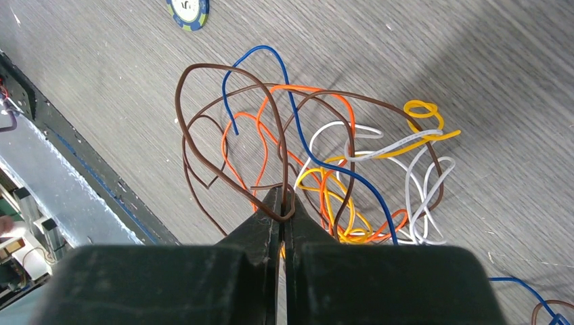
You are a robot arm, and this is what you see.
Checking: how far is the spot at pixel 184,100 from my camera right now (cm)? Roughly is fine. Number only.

26

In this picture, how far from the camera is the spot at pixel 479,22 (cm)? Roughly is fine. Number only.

13

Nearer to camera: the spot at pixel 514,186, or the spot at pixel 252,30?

spot at pixel 514,186

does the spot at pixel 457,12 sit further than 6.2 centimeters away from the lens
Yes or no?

yes

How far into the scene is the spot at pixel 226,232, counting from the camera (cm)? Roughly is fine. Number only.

33

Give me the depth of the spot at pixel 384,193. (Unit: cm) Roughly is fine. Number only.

19

